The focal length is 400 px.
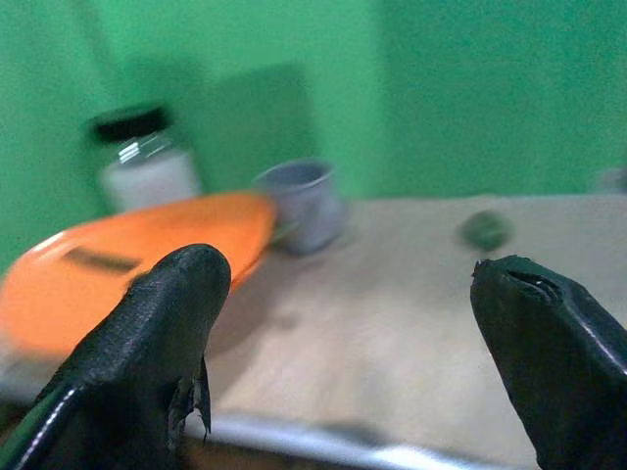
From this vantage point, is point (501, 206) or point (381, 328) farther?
point (501, 206)

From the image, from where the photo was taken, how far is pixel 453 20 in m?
0.376

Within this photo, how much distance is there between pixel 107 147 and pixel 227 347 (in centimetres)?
28.9

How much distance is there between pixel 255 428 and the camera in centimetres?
24.8

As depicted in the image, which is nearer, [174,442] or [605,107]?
[174,442]

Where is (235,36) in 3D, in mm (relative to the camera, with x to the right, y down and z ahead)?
(-91, -229, 439)

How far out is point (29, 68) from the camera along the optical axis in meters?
0.424

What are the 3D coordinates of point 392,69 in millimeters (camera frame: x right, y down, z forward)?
(80, -181, 413)

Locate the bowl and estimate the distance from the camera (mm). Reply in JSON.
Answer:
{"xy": [126, 255], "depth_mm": 356}

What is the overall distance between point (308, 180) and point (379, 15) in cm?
18.2

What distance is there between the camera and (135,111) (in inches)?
18.19

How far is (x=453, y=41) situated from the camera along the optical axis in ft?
1.263

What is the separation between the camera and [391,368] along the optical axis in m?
0.268

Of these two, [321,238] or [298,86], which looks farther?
[298,86]

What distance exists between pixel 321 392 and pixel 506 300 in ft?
0.664

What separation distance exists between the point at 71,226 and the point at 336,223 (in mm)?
324

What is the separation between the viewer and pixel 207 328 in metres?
0.090

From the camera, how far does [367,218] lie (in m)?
0.453
